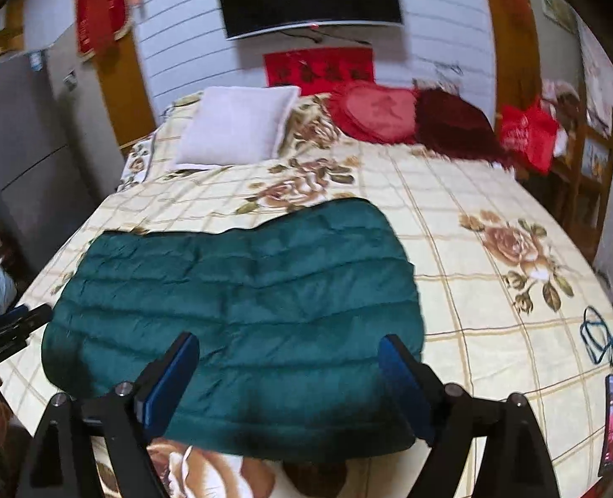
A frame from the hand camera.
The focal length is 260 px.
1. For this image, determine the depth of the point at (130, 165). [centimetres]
88.5 centimetres
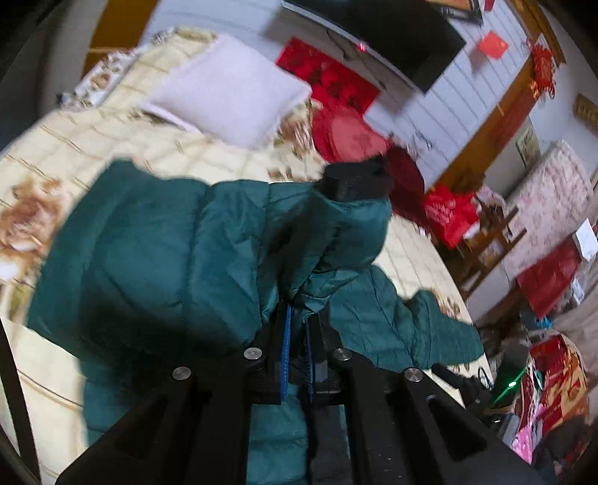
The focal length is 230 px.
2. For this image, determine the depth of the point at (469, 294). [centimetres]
126.7 centimetres
